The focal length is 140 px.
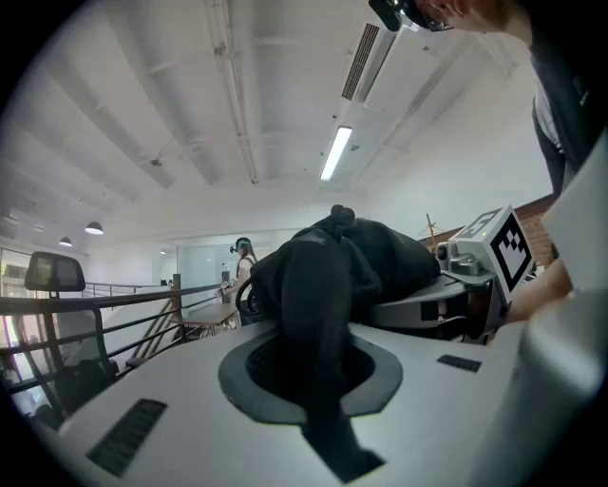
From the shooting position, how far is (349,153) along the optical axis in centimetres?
267.0

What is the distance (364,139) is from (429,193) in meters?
1.617

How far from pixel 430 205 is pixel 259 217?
3.673 meters

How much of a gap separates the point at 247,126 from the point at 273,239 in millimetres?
2774

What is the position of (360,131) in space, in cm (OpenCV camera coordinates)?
(101.4, -205.7, 214.6)

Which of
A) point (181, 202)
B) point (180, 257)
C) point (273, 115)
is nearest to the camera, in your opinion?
point (273, 115)

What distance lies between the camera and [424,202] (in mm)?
2245

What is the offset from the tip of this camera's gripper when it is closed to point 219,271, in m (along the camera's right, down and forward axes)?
(-2.893, 0.892, 4.289)

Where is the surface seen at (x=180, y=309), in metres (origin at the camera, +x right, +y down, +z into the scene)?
(-1.538, 0.812, 1.340)

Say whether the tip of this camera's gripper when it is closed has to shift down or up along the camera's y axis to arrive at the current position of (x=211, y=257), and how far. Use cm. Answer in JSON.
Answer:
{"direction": "down", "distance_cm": 41.5}

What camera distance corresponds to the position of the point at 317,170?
3310 millimetres

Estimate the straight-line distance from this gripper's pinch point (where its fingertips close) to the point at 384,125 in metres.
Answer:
3.200

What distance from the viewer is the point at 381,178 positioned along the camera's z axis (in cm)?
326.7

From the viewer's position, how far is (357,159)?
2822mm

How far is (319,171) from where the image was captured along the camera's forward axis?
10.931ft

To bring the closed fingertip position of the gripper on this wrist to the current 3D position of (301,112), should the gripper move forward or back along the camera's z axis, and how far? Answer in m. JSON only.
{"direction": "forward", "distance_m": 1.776}

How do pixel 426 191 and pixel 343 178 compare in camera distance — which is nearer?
pixel 426 191

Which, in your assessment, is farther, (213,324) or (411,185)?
(411,185)

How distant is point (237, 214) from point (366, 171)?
335.8 cm

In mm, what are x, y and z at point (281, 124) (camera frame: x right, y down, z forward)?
(-410, -2086, 2061)

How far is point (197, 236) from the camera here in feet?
10.331

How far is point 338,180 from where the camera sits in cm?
352.3

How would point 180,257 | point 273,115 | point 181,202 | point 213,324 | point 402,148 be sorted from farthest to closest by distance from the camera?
point 180,257
point 181,202
point 402,148
point 273,115
point 213,324

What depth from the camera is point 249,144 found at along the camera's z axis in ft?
7.530

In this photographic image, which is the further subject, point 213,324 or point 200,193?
point 200,193

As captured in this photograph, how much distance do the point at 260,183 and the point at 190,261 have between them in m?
3.663

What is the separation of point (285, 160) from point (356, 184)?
6.650 feet
